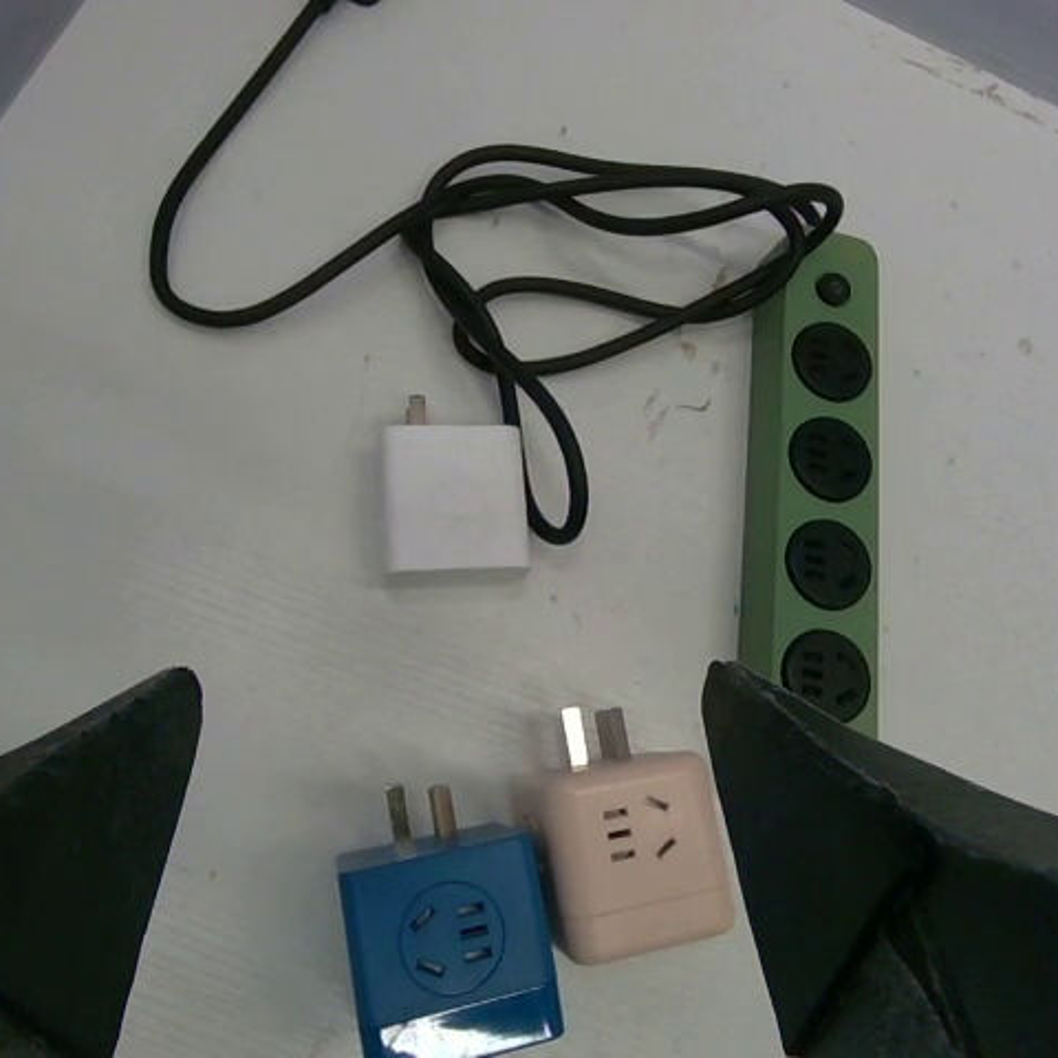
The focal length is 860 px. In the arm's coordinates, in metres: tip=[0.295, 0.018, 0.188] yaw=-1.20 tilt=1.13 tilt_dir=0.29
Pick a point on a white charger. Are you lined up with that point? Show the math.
White charger: pixel (455, 479)
Spot straight below the gripper: (389, 732)
Gap right in the picture ~ 0.019 m
Gap up in the picture ~ 0.089 m
Picture right, in the arm's axes = (cos(yaw), sin(yaw)) = (cos(-1.20), sin(-1.20)) = (0.362, -0.932)
Picture up, in the arm's axes = (-sin(yaw), cos(yaw)) = (0.932, 0.362)
Move = gap right * picture right + gap up * picture up = 0.019 * (0.362, -0.932) + 0.089 * (0.932, 0.362) = (0.090, 0.015) m
New position = tip + move = (0.295, 0.018) + (0.090, 0.015) = (0.385, 0.033) m
Length of the move = sqrt(0.090**2 + 0.015**2) = 0.091 m
Lined up (within 0.02 m)? 0.091 >= 0.02, so no
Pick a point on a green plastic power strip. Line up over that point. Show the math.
Green plastic power strip: pixel (812, 450)
Spot straight below the gripper: (389, 732)
Gap right in the picture ~ 0.164 m
Gap up in the picture ~ 0.112 m
Picture right, in the arm's axes = (cos(yaw), sin(yaw)) = (cos(-1.20), sin(-1.20)) = (0.362, -0.932)
Picture up, in the arm's axes = (-sin(yaw), cos(yaw)) = (0.932, 0.362)
Move = gap right * picture right + gap up * picture up = 0.164 * (0.362, -0.932) + 0.112 * (0.932, 0.362) = (0.164, -0.112) m
New position = tip + move = (0.295, 0.018) + (0.164, -0.112) = (0.459, -0.094) m
Length of the move = sqrt(0.164**2 + (-0.112)**2) = 0.199 m
Lined up to begin with (within 0.02 m)? 0.199 >= 0.02, so no
